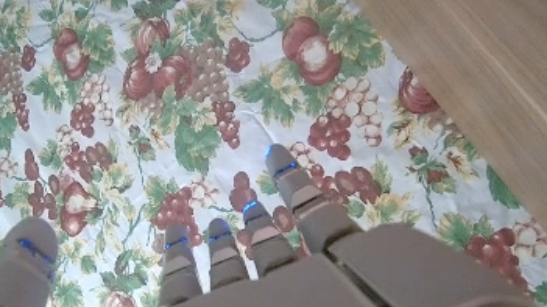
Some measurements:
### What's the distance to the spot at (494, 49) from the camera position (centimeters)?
31.5 centimeters

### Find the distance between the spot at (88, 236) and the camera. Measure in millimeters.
553 millimeters

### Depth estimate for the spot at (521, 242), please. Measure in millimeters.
471 millimeters

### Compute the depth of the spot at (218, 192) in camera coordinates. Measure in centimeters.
52.0 centimeters

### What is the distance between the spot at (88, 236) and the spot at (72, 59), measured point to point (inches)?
11.5 inches

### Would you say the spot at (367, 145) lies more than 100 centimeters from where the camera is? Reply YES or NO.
NO

